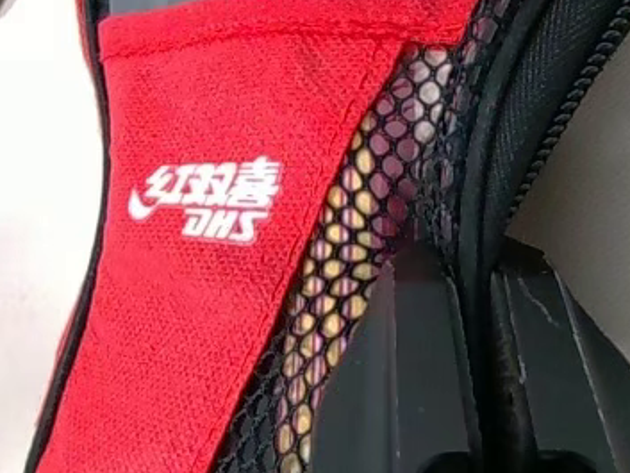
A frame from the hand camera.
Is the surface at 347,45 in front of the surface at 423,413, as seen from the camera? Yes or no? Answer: no
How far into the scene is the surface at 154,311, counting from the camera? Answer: 0.134 metres, roughly.
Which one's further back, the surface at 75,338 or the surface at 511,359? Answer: My answer is the surface at 75,338.
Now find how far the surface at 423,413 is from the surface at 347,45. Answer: Somewhere around 0.066 metres.
